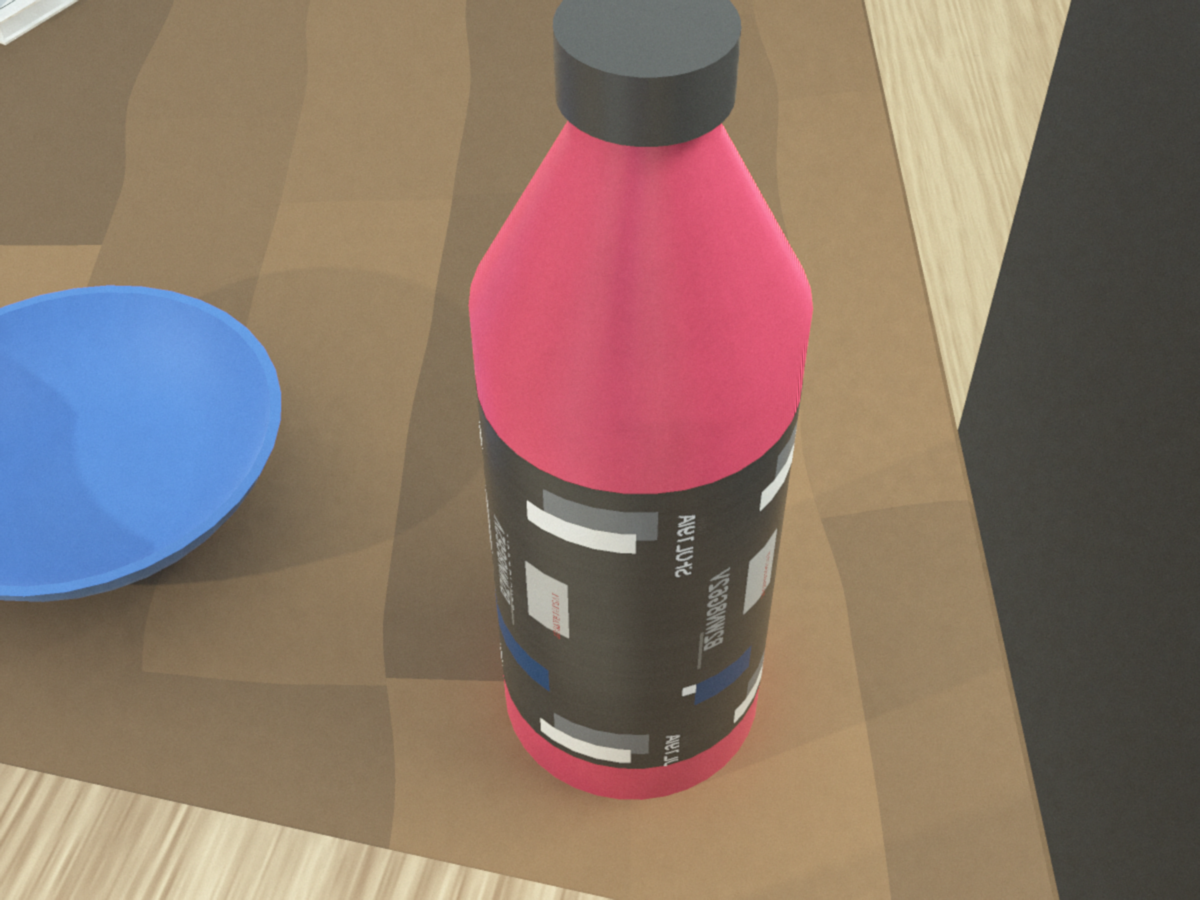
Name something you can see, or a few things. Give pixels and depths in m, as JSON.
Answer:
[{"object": "bottle", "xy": [638, 408], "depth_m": 0.256}]

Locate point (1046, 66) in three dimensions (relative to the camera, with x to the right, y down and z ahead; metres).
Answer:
(0.581, -0.499, 1.922)

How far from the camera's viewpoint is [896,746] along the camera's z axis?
14.46 inches

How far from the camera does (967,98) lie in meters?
1.876

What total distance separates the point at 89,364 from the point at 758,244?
25.8cm

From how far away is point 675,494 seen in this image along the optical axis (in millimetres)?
273

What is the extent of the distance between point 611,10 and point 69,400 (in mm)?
263

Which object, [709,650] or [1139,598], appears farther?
[1139,598]

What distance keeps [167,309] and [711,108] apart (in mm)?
250

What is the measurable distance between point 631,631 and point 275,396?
0.496 feet

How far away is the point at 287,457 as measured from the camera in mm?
432

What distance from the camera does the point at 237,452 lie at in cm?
41.8

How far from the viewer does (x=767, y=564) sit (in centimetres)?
31.3

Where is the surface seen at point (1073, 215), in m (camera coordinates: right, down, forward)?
(0.343, -0.170, 1.070)

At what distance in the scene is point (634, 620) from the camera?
302 mm

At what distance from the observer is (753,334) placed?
258mm

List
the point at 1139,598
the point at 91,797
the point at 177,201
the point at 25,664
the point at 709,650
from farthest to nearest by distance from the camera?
the point at 1139,598 → the point at 177,201 → the point at 25,664 → the point at 91,797 → the point at 709,650

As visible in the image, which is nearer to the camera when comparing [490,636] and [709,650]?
[709,650]
